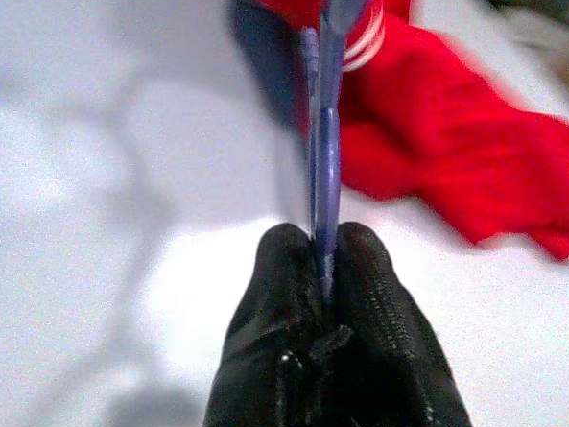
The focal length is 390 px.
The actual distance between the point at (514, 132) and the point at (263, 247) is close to 9.3 inches.
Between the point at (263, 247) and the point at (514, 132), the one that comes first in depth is the point at (263, 247).
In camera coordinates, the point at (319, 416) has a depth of 2.4 inches.
